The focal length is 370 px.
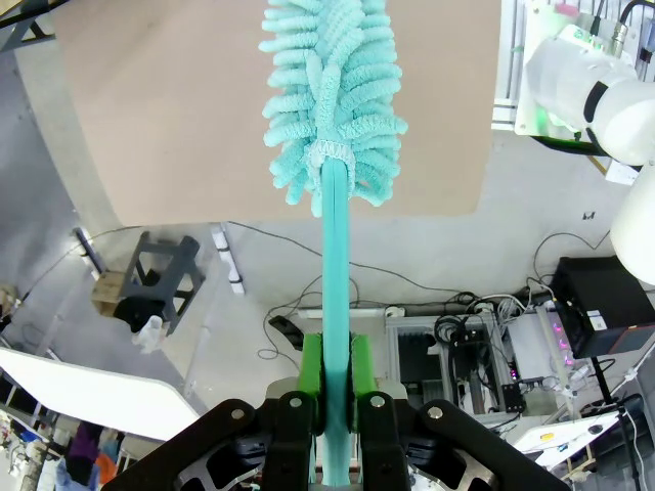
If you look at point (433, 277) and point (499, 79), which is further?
point (433, 277)

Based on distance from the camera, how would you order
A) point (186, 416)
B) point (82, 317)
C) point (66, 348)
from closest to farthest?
point (186, 416) → point (82, 317) → point (66, 348)

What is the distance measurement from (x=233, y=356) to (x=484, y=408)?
1681 millimetres

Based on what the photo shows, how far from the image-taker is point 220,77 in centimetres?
42.0

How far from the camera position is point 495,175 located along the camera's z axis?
1.422 meters

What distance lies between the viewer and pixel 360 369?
0.123 m

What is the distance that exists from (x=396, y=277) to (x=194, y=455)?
1801 millimetres

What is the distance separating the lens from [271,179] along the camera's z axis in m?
0.522

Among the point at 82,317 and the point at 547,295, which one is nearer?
the point at 547,295

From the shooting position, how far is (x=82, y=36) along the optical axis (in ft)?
1.197

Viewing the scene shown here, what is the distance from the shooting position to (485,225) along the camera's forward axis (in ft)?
5.234

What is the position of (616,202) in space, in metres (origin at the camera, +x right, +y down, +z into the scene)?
(1.382, -0.244, 1.429)

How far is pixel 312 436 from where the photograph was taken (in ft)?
0.295

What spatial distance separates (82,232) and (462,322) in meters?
2.152

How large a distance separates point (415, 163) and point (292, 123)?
383 mm

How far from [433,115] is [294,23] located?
0.348 metres

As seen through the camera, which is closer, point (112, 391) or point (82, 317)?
point (112, 391)

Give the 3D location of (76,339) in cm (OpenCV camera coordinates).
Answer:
(-217.2, 73.6, 255.2)

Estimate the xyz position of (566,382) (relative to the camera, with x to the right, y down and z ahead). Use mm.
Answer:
(1168, 651, 1526)

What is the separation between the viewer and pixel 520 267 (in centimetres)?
174.6

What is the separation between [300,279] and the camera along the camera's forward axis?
1.913m

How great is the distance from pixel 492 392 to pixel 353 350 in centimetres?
184.5

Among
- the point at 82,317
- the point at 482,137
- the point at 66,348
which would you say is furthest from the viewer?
the point at 66,348
